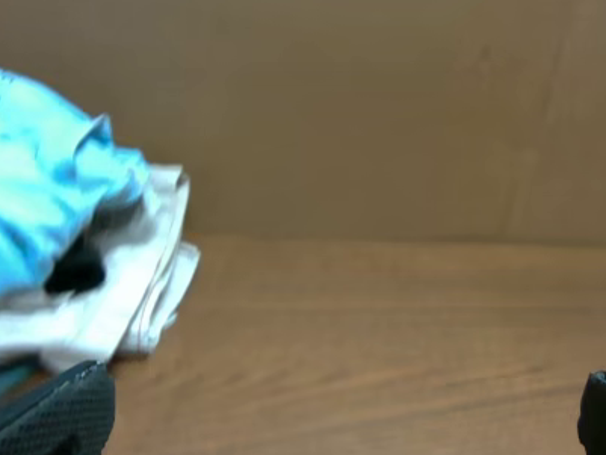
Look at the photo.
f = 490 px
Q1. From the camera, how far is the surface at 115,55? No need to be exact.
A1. 51 cm

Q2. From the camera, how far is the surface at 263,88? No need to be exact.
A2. 54 cm

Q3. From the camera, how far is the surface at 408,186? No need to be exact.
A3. 62 cm

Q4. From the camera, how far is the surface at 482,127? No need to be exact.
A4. 59 cm

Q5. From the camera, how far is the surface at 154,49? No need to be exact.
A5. 51 cm

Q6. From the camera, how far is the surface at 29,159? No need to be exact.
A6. 35 cm

